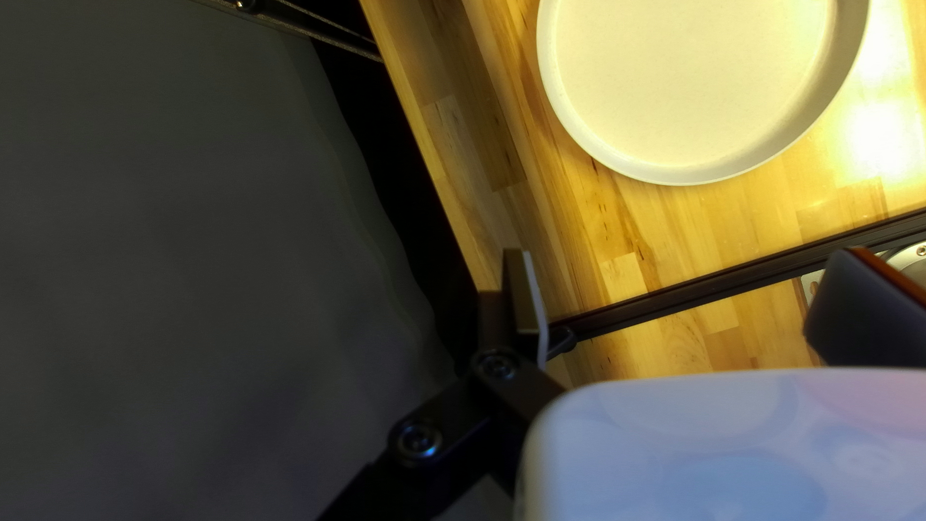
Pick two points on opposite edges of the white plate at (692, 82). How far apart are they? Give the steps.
True size ≈ 22.5 cm
Edges: (546, 92), (836, 92)
Size in pixels = 836 − 546 = 290 px
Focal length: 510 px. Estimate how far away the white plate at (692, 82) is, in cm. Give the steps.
Distance from the camera = focal length × true size / size in pixels = 510 × 22.5 / 290 = 39.6 cm
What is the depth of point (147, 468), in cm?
31.5
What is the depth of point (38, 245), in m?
0.30
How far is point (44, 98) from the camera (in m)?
0.33
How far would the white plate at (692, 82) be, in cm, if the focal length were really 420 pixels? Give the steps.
Distance from the camera = focal length × true size / size in pixels = 420 × 22.5 / 290 = 32.6 cm
